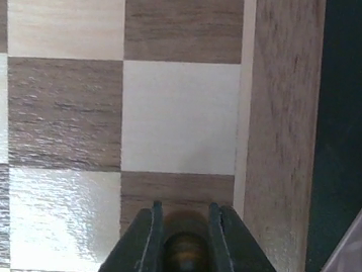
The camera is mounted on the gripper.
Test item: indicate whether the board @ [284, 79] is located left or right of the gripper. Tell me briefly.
Right, judging by the image.
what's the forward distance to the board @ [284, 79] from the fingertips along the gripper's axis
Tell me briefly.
Close to 0.9 inches.
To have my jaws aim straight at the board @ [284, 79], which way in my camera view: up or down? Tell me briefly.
Looks like up.
